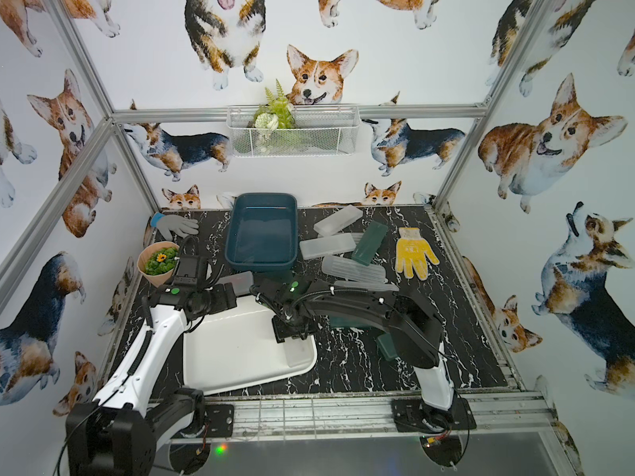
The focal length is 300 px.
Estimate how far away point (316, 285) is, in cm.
62.0
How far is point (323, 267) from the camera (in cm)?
104.5
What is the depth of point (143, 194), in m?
1.160
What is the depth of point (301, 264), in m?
1.066
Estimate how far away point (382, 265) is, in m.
1.053
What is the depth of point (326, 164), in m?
1.134
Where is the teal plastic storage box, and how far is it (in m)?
(262, 231), 1.159 m
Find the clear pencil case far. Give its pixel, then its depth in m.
(329, 224), 1.139 m
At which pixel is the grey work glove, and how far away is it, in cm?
(169, 224), 118.5 cm
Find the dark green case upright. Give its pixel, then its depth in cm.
(371, 244), 107.8 cm
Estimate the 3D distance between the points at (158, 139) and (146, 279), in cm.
48.2
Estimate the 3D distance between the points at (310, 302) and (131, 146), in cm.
86.3
